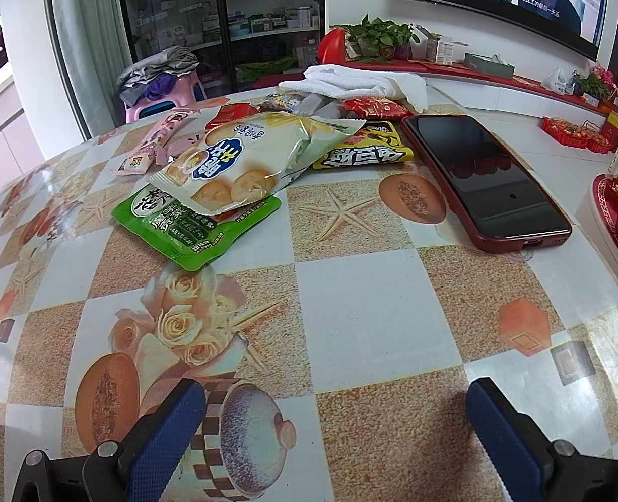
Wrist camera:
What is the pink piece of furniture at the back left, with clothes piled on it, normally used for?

Sitting on

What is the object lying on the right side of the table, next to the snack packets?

A smartphone

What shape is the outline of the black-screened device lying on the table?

Rectangular with rounded corners

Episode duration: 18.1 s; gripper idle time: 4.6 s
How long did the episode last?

18.1 s

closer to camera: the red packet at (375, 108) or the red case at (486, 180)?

The red case is closer.

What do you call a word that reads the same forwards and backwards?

A palindrome

